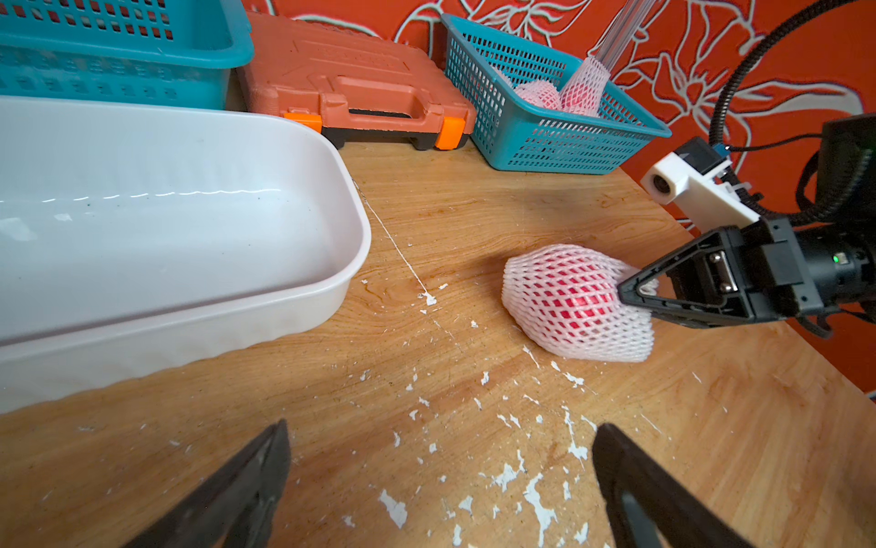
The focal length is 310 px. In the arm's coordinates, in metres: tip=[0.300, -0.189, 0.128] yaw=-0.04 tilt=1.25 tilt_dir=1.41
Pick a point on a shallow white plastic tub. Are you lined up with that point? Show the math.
Shallow white plastic tub: at (187, 233)
Spot straight below the gripper: (379, 500)
Gap right in the picture ≈ -0.165 m
Gap up in the picture ≈ 0.144 m
Picture right, in the arm's axes = (cos(yaw), sin(yaw)) = (cos(-0.04), sin(-0.04)) = (0.999, -0.040)
Picture up, in the arm's axes = (-sin(yaw), cos(yaw)) = (0.040, 0.999)
Move = gap right × picture right + gap up × picture up = -0.165 × (0.999, -0.040) + 0.144 × (0.040, 0.999) = (-0.159, 0.150) m
Target = tip + move = (0.300, -0.189) + (-0.159, 0.150) = (0.141, -0.039) m
Distance to move = √((-0.159)² + 0.150²) = 0.219 m
Lined up (within 0.02 m)? 0.219 ≥ 0.02, so no
